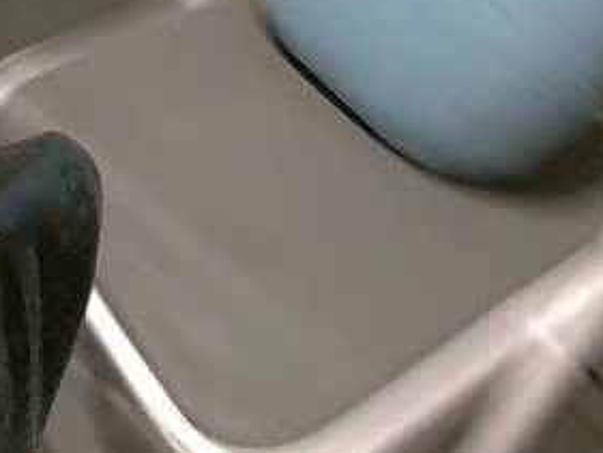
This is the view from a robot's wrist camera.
<question>How far from the camera would you say the spot at column 33, row 117 is? (Unit: centimeters)</question>
<answer>63.2 cm.</answer>
<question>How far from the camera would you say the spot at column 316, row 80 is? (Unit: centimeters)</question>
<answer>64.9 cm.</answer>
<question>How far from the camera would you say the spot at column 89, row 207 is? (Unit: centimeters)</question>
<answer>9.9 cm.</answer>
<question>How far from the camera would you say the spot at column 9, row 185 is? (Unit: centimeters)</question>
<answer>8.3 cm.</answer>
<question>How far from the camera would you say the spot at column 18, row 217 is? (Unit: centimeters)</question>
<answer>7.9 cm.</answer>
<question>How far from the camera would you say the spot at column 76, row 241 is? (Unit: centimeters)</question>
<answer>9.5 cm.</answer>
